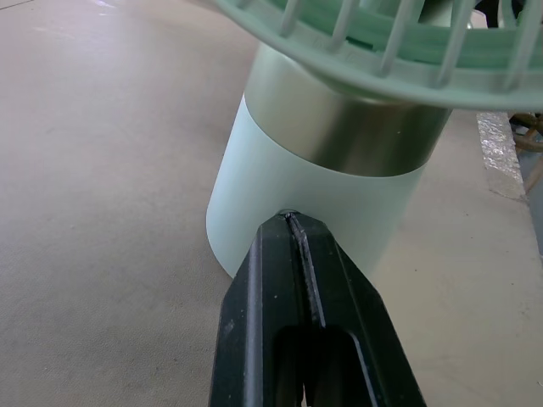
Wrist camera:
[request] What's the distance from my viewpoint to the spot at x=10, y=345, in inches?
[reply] 4.1
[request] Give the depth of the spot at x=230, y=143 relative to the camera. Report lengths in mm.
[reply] 119
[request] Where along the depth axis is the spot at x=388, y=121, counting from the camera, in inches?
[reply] 3.3
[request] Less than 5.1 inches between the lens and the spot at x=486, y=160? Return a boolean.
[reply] false
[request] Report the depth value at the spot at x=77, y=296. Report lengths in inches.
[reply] 4.7
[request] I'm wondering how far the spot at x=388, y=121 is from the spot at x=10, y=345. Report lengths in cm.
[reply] 13.3
